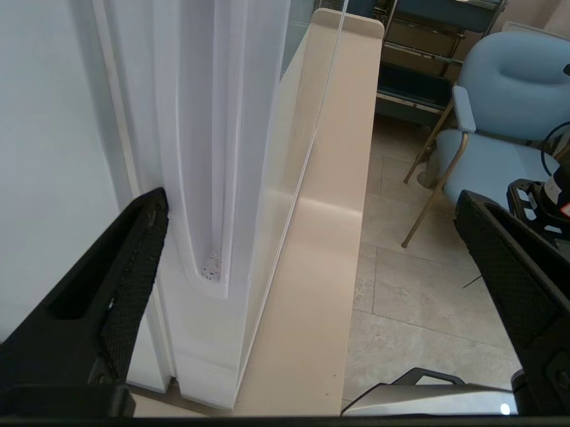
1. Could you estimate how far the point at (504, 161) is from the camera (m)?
1.468 m
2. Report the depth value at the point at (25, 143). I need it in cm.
13.7 cm
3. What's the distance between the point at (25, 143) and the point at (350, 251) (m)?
0.340 m
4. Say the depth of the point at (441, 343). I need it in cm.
130.3 cm
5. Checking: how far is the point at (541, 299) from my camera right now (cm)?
9.1 cm
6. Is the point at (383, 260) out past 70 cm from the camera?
Yes
